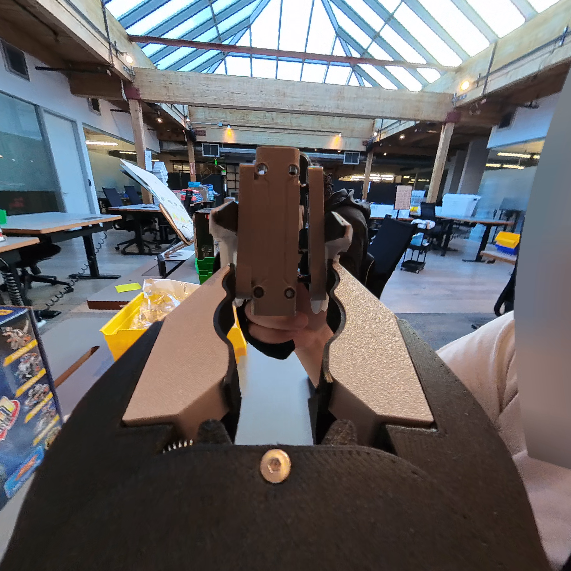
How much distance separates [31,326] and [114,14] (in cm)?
728.1

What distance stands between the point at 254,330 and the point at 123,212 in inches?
192.97

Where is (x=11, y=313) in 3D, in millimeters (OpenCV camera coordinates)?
(-339, 35, 314)

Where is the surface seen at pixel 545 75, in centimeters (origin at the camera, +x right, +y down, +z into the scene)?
(429.2, -345.6, 428.7)

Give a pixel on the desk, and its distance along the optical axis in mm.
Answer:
(73, 342), 646 mm

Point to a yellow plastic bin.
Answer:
(123, 332)

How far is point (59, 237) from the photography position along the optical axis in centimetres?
214.5

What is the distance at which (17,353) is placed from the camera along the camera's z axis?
0.315 metres

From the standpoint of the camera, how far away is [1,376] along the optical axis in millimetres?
297

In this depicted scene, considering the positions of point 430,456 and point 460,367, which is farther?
point 460,367

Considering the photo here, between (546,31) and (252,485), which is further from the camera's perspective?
(546,31)

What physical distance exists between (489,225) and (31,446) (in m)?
5.912

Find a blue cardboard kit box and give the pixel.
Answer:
(7, 395)

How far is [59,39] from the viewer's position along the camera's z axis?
14.373ft

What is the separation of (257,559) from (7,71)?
6.923 m

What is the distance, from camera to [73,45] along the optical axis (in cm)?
451.7

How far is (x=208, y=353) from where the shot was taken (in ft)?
0.260

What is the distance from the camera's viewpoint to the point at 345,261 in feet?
3.652

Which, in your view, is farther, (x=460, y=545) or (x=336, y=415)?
(x=336, y=415)

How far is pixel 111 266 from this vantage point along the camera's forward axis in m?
3.643
